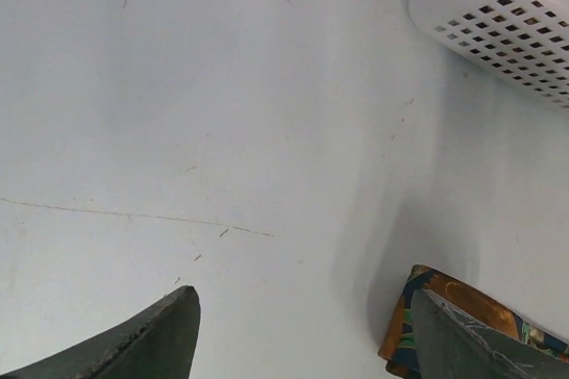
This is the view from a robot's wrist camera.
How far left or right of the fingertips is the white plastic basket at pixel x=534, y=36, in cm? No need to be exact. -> About 13 centimetres right, I think.
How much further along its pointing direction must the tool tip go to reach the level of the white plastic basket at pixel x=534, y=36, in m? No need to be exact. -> That'd be 0.17 metres.
